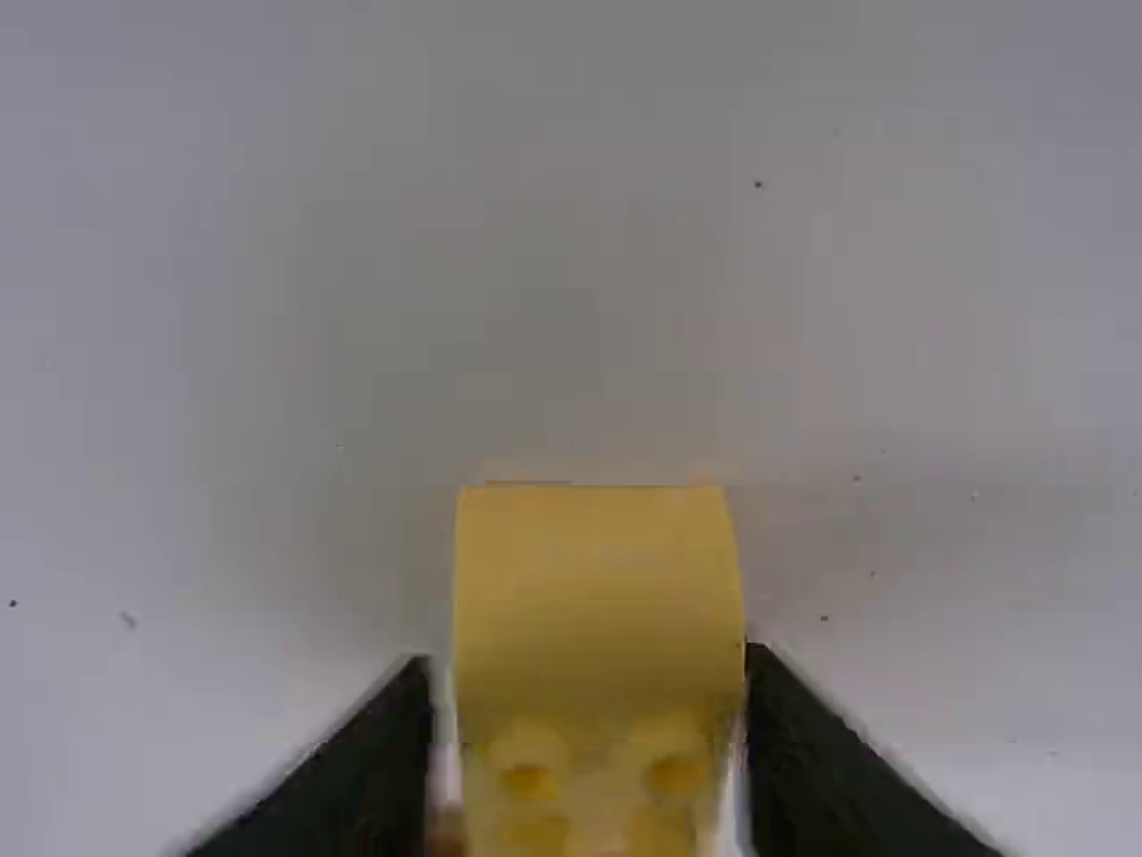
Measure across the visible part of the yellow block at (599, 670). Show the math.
Real span ≈ 3.2 cm
Endpoints: (452, 670), (744, 670)
Span in pixels = 744 - 452 = 292 px
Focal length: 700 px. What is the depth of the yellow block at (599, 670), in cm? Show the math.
Depth = focal length × real span / span in pixels = 700 × 3.2 / 292 = 7.7 cm
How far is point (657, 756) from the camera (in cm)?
7.7
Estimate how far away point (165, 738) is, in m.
0.12
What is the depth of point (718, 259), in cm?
7.2
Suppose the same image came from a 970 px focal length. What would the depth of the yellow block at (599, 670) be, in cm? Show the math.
Depth = focal length × real span / span in pixels = 970 × 3.2 / 292 = 10.6 cm
